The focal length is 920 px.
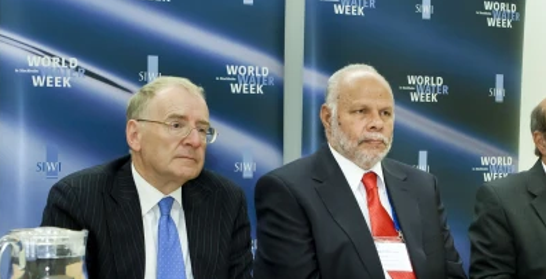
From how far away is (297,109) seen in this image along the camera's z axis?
421 centimetres

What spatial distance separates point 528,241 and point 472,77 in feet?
4.72

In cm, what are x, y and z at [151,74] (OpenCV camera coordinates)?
(-49, -26, 379)

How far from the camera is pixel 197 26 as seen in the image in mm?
3867

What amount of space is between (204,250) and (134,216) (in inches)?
8.8

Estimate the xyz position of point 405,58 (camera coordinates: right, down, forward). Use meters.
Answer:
(0.60, -0.37, 4.25)

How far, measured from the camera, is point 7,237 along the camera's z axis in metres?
1.31

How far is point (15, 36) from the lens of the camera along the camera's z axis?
11.8ft

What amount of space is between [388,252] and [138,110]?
2.95 feet

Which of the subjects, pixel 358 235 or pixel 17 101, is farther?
pixel 17 101

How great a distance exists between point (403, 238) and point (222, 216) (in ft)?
1.92

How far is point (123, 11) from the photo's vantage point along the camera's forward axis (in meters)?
3.75

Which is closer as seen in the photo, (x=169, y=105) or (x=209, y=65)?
(x=169, y=105)

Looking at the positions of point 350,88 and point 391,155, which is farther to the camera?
point 391,155

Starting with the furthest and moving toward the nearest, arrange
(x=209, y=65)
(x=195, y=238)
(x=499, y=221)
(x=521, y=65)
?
1. (x=521, y=65)
2. (x=209, y=65)
3. (x=499, y=221)
4. (x=195, y=238)

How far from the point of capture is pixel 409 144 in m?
4.25

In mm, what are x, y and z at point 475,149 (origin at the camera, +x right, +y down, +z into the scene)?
(959, 46, 4376)

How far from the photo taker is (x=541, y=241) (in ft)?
10.2

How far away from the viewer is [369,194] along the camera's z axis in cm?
297

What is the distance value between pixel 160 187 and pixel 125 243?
25 cm

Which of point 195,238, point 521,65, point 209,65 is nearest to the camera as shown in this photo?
point 195,238

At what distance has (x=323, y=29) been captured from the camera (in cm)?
411

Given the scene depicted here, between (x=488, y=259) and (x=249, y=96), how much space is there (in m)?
1.32
